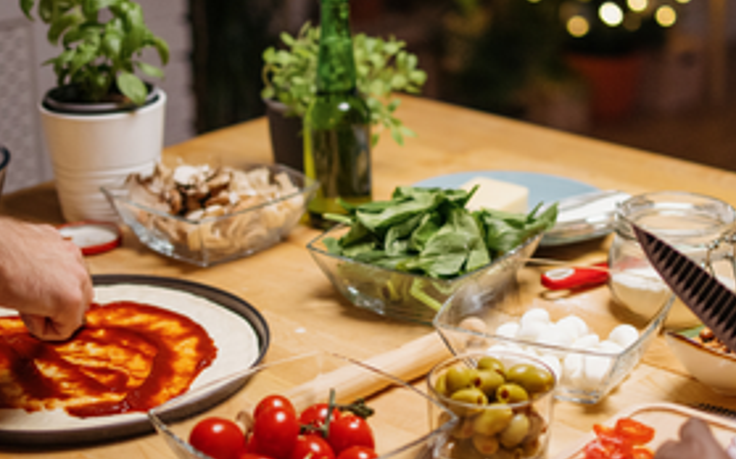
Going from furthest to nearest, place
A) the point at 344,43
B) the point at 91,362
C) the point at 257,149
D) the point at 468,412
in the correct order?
the point at 257,149 → the point at 344,43 → the point at 91,362 → the point at 468,412

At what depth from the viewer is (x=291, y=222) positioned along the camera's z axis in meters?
1.73

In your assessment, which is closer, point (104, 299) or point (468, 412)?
point (468, 412)

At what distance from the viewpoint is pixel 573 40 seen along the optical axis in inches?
199

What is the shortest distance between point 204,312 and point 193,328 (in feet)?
0.16

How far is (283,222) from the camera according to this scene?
5.64 feet

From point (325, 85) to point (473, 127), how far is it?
1.76 feet

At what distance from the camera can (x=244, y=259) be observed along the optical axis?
5.60 ft

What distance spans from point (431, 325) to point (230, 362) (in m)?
0.24

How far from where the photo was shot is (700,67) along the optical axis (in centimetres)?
539

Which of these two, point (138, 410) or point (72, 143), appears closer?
point (138, 410)

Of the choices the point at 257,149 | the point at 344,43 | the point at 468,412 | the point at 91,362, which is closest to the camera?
the point at 468,412

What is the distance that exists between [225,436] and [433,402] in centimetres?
18

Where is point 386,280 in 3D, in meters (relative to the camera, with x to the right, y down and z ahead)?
(0.02, 0.06, 1.49)

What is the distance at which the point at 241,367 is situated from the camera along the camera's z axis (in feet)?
4.53

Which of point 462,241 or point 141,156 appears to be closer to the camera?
point 462,241

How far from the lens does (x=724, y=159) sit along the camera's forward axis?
4.74 metres

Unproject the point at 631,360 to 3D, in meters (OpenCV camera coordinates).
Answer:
(0.26, 0.13, 1.32)

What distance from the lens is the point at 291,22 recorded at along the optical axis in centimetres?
416

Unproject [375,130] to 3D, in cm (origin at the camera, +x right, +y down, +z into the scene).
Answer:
(1, -16, 216)

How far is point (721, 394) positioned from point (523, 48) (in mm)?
3556

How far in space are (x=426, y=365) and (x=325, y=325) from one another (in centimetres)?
18

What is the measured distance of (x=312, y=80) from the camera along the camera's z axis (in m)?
1.90
